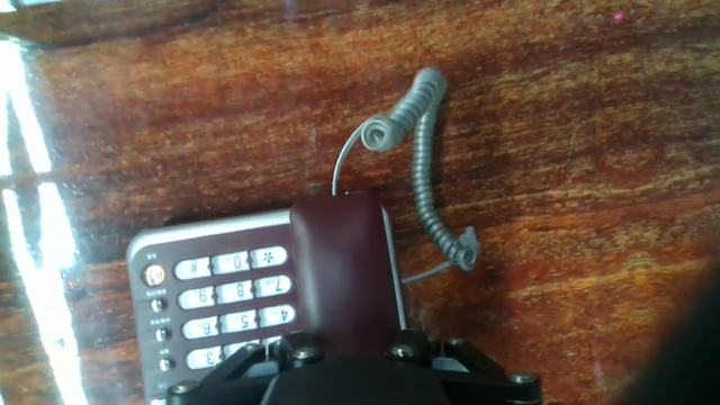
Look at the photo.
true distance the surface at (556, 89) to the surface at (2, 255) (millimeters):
386
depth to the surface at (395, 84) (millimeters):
336
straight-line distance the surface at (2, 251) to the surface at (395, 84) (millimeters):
284
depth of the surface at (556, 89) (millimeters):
341
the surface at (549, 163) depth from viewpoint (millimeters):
347
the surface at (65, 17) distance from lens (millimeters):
323
